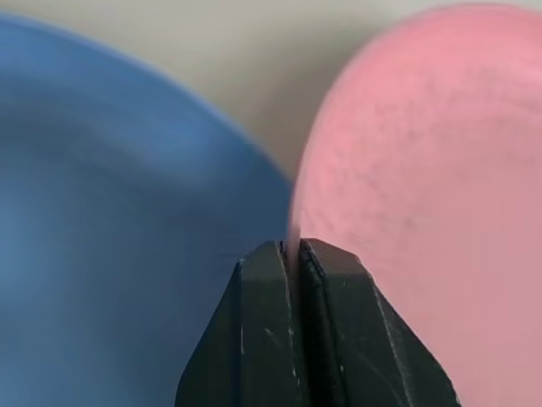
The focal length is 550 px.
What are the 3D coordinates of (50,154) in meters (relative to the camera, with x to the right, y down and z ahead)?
(-0.054, -0.012, 0.131)

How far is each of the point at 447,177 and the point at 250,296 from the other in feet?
0.341

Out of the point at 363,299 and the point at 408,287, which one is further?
the point at 408,287

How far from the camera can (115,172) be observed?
0.135 m

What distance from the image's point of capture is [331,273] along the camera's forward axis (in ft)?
0.263

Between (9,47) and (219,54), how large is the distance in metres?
0.073

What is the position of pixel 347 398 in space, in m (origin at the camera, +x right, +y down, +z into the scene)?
(0.009, 0.022, 0.062)

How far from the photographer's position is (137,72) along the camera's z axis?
0.439 feet

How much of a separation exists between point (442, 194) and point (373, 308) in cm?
9.2

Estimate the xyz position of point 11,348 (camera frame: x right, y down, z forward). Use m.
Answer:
(-0.054, 0.030, 0.110)

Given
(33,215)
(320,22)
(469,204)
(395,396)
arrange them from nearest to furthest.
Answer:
(395,396) → (33,215) → (469,204) → (320,22)

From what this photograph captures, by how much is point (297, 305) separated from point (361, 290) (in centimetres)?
1.3

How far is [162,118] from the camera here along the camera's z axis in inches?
5.39

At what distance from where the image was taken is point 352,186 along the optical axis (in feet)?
0.459

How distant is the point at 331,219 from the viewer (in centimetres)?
13.3

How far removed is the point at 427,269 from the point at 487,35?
0.086 metres

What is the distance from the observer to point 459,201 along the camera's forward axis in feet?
0.526

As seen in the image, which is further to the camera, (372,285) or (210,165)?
(210,165)

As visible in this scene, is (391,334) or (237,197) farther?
(237,197)

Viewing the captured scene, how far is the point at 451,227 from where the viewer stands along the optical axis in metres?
0.154

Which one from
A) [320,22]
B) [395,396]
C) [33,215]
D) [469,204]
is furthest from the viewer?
[320,22]

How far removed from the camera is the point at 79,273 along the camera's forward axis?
12.3 centimetres
